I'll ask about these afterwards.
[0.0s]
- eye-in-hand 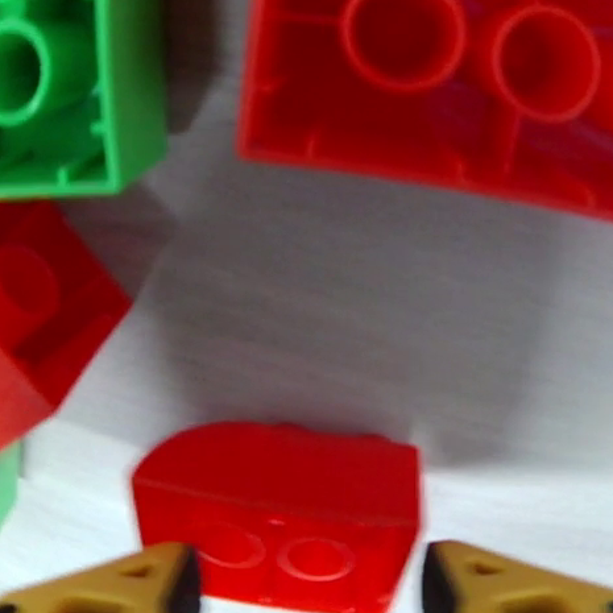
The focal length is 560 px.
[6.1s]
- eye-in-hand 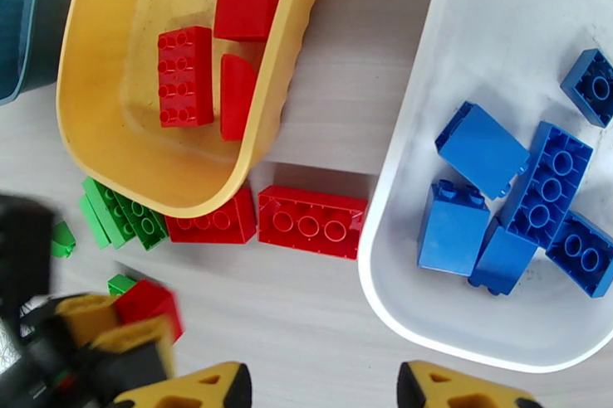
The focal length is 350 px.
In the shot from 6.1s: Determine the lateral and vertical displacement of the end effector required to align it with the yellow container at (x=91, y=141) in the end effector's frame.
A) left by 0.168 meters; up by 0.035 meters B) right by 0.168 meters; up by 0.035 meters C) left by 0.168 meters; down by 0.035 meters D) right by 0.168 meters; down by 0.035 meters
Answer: A
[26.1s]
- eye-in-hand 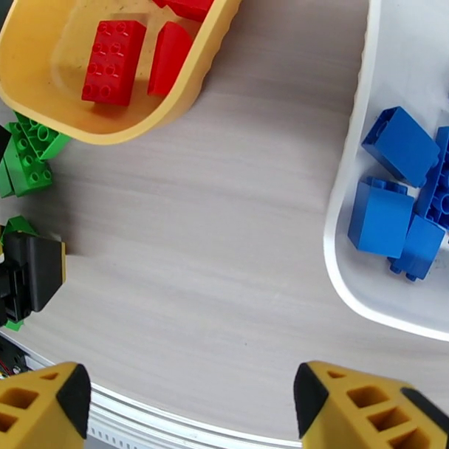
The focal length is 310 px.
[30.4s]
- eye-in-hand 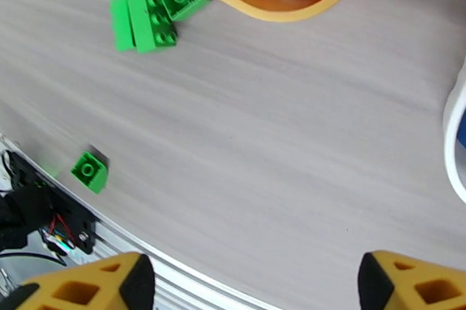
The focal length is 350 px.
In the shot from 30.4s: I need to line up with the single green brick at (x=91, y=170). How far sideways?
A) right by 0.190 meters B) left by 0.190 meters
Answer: B
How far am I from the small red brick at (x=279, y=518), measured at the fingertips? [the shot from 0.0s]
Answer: 0.019 meters
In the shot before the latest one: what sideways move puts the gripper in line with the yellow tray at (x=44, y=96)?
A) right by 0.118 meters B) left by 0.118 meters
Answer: B
